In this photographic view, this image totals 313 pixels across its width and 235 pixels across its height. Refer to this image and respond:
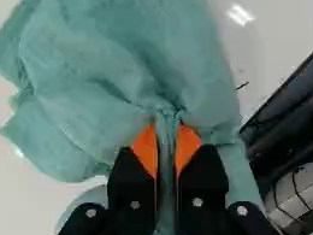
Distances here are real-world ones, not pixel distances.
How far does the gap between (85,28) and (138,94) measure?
0.057 meters

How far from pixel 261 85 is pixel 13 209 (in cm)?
31.0

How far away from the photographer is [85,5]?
0.595 feet

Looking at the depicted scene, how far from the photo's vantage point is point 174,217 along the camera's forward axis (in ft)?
0.485

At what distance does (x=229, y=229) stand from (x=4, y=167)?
27.9cm

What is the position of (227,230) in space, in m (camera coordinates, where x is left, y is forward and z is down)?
(-0.030, 0.125, 0.047)

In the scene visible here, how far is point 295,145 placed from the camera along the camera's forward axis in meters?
0.878

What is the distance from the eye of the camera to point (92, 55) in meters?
0.185

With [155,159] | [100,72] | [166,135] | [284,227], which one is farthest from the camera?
[284,227]

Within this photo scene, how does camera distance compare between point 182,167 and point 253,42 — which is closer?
point 182,167

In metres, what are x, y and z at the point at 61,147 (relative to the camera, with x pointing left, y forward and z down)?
(0.065, 0.205, 0.020)

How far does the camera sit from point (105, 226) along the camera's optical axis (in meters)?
0.128

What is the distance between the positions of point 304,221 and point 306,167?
10.3 centimetres

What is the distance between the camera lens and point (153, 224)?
0.434 ft

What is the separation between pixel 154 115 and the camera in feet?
0.577

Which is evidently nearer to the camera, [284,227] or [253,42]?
[253,42]

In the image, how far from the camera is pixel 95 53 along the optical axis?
18.5 centimetres
